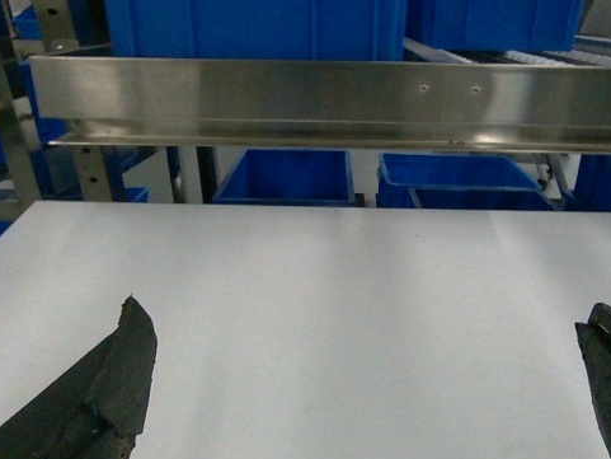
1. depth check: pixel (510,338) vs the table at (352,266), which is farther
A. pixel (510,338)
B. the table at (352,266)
B
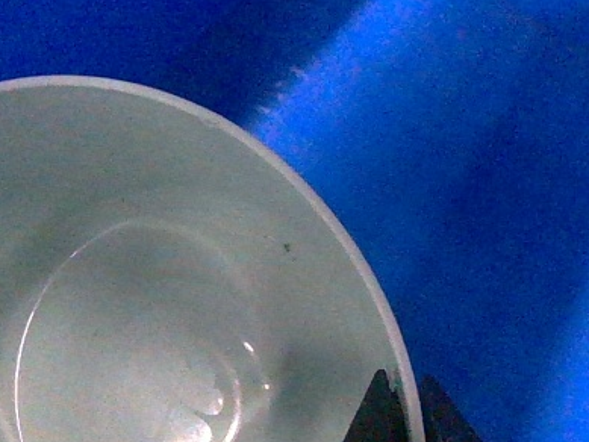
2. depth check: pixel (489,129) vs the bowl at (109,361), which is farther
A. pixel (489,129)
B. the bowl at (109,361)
A
